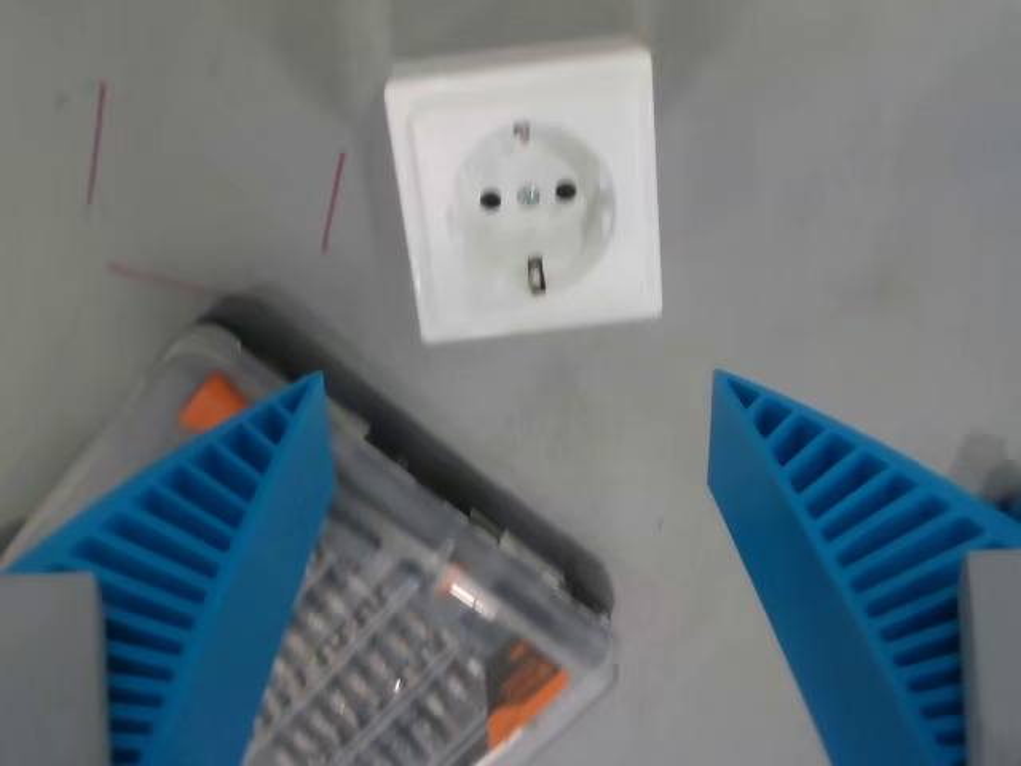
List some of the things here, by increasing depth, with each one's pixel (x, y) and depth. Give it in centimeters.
white power socket: [527, 176], 23.8 cm
clear plastic organizer case: [413, 637], 31.0 cm

